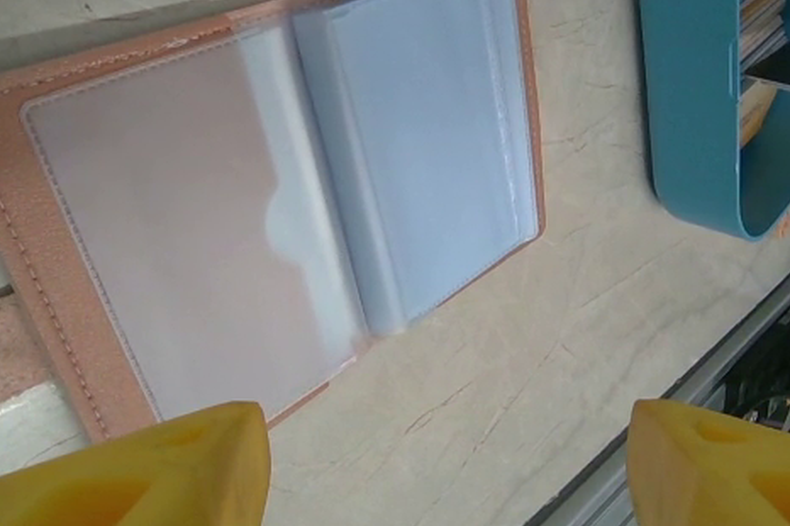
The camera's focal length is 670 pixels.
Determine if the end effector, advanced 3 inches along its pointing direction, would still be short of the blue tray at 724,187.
Yep

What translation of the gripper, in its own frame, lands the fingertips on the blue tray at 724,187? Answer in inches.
right by 4.5, down by 1.8, forward by 6.8

